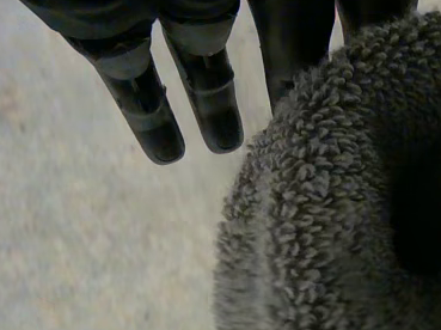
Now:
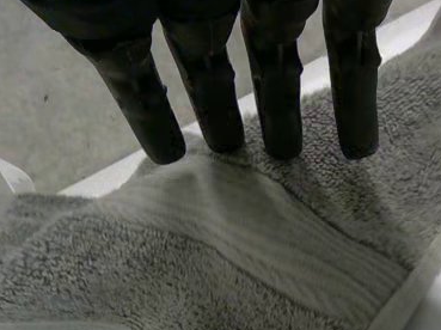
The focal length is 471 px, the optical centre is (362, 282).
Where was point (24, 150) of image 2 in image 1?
out of view
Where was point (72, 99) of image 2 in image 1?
[167, 318]
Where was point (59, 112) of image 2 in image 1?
[154, 328]
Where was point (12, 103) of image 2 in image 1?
[119, 321]
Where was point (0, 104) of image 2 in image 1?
[109, 322]
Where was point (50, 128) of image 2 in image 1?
out of view
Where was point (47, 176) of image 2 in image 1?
out of view
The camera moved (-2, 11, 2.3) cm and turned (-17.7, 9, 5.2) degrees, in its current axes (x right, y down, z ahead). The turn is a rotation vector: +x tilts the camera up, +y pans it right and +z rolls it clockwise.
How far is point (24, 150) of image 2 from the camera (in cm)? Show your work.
In image 1: out of view, so can't triangulate
Estimated depth ≈ 57.0 cm
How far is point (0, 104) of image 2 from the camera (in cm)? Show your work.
In image 1: (109, 322)
Lens distortion: small
With the camera's turn undone = (109, 322) rotated by (17.7, -9, -5.2) degrees = (-3, 201)
Shift in y = 201 - 104 = 97 px
Pixels from centre = 201 - 282 = -81 px
Depth = (focal length · move down - pixels from centre · move ahead) / shift = (471 · 11 - (-81) · 2.3) / 97 = (5181 - (-186.3)) / 97 = 5367.3 / 97 = 55.3 cm
